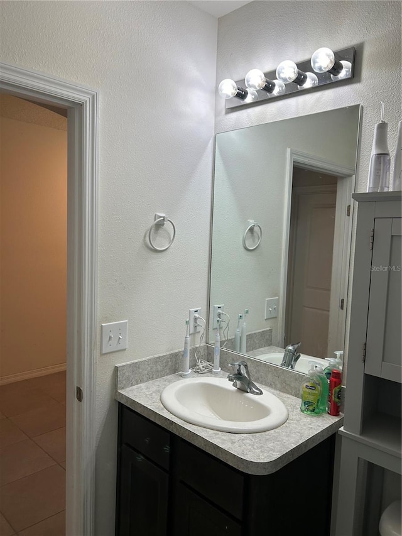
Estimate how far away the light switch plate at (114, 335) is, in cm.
171.1
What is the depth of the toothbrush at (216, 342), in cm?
195.4
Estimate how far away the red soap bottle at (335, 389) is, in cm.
155.2
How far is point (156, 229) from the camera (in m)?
1.825
